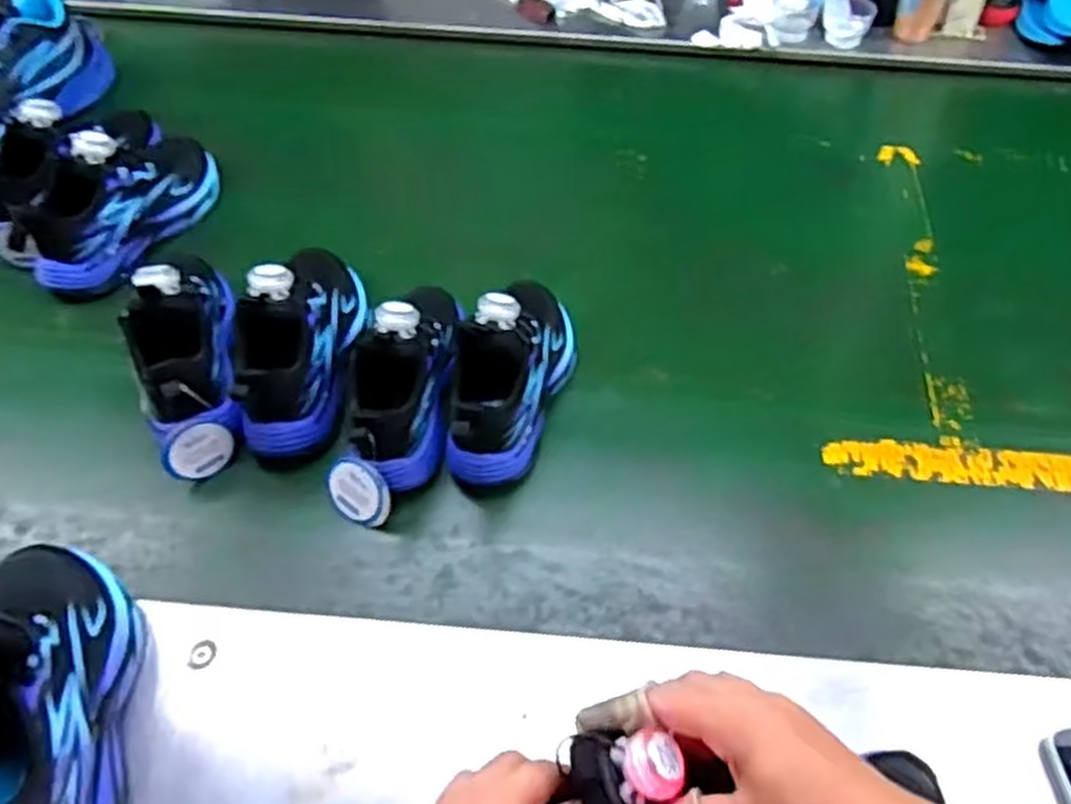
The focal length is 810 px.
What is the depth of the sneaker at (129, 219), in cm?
76.9
